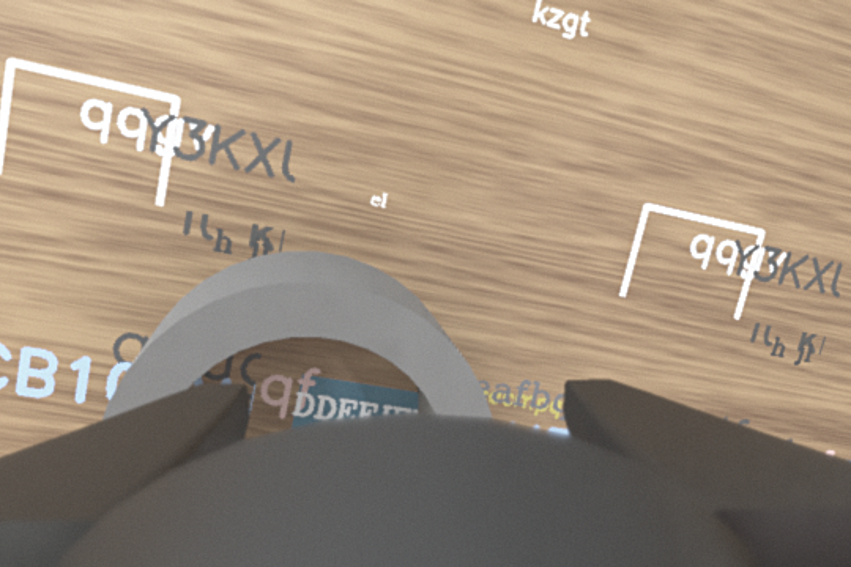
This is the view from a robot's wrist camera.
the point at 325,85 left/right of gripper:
left
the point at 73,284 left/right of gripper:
left
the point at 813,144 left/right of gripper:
right
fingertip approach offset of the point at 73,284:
10 cm
